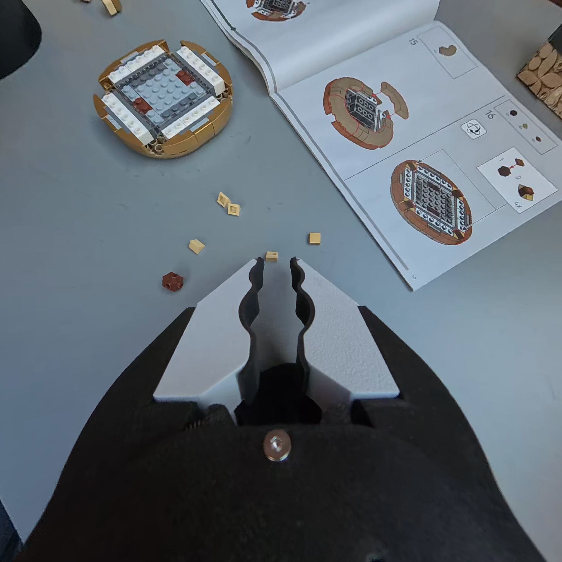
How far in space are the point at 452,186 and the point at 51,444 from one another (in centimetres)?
31.8

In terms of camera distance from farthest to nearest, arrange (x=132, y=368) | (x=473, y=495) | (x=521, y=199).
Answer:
(x=521, y=199) → (x=132, y=368) → (x=473, y=495)

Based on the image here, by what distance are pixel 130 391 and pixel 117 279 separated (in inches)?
5.00

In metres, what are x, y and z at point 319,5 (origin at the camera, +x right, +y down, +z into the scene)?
(0.035, -0.250, 0.214)

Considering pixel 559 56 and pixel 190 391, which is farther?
pixel 559 56

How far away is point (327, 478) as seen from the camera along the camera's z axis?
0.045m

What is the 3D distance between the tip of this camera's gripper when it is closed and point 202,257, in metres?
0.057

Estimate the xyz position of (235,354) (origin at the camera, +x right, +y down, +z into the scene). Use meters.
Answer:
(-0.014, 0.023, 0.075)

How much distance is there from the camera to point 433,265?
16.5 centimetres

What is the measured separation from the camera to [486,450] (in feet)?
0.455

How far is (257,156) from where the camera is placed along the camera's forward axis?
187mm

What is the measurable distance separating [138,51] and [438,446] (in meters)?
0.302

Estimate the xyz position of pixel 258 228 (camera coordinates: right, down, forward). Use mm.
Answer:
(-17, -39, 173)

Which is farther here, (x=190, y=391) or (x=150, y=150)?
(x=150, y=150)

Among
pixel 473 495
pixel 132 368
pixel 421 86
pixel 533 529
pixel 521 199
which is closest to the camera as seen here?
pixel 473 495

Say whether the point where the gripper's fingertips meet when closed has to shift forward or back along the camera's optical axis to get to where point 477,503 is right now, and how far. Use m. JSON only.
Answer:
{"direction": "back", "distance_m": 0.108}

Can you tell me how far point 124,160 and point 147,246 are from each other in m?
0.078

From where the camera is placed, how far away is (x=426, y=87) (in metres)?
0.201

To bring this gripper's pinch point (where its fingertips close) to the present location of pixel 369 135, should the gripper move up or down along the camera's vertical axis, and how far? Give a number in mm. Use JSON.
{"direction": "up", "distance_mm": 104}

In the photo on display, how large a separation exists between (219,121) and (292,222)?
0.095 m

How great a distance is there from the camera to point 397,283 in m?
0.163

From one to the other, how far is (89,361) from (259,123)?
0.703ft

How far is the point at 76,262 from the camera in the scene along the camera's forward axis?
16.7 cm

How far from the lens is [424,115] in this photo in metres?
0.194

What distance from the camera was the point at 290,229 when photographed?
0.172 meters

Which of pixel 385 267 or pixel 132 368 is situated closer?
pixel 132 368

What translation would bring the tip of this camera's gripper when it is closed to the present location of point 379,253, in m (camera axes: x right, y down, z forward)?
(0.072, -0.007, 0.015)
